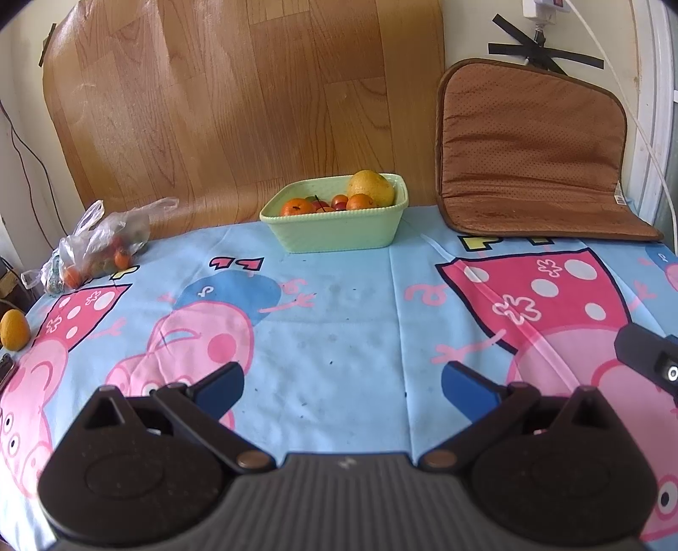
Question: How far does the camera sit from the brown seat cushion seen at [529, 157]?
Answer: Around 16.2 inches.

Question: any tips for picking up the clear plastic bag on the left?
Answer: grip the gathered plastic gently and lift slowly so the stuff inside doesn't get squashed or spill.

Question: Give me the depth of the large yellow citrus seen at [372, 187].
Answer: Around 15.8 inches.

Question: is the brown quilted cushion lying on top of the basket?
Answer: no, it's off to the side

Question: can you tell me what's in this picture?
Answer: a robot gripper faces a table with a light-blue cartoon pig cloth, holding a pale green basket of fruit, a plastic bag and a brown cushion, with a wood-look panel behind.

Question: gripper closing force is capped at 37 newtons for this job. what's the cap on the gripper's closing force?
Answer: 37 newtons

